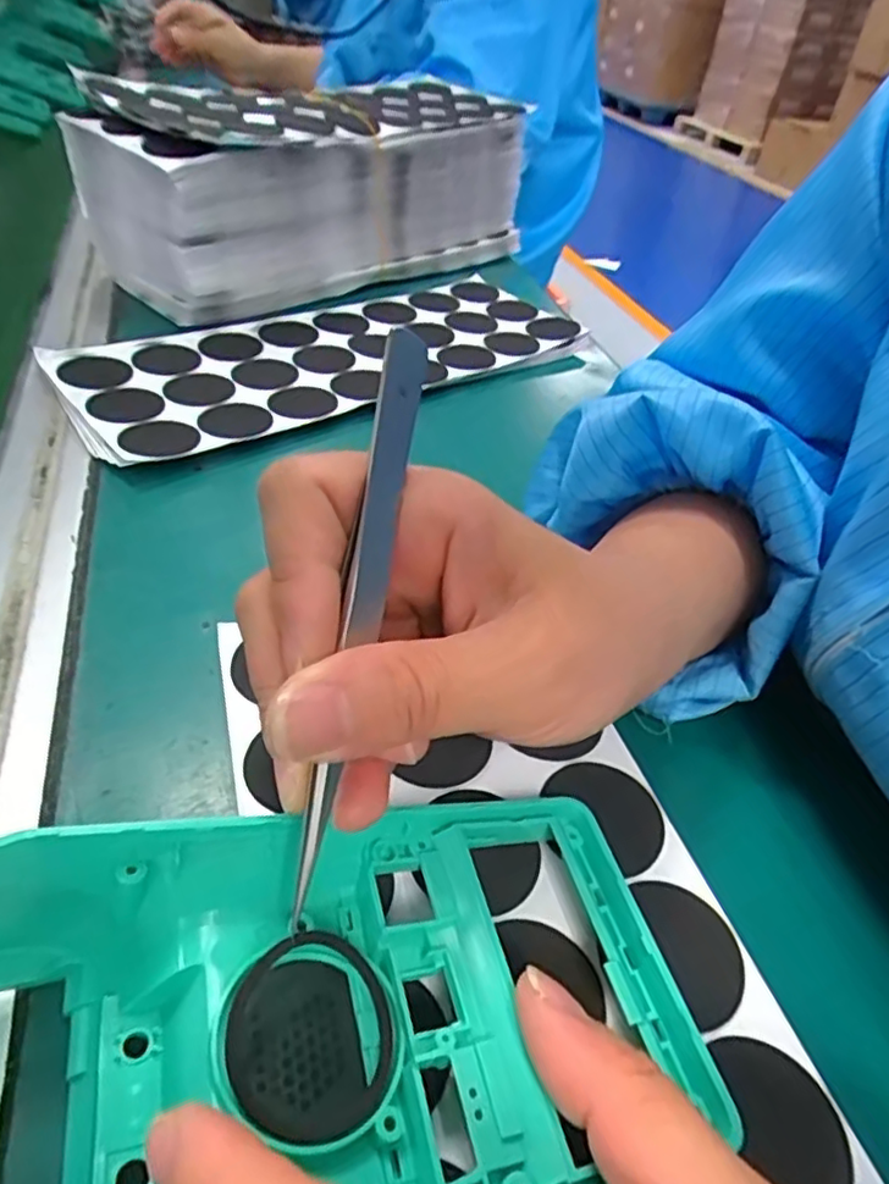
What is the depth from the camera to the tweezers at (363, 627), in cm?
14.4
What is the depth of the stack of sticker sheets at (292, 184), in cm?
49.6
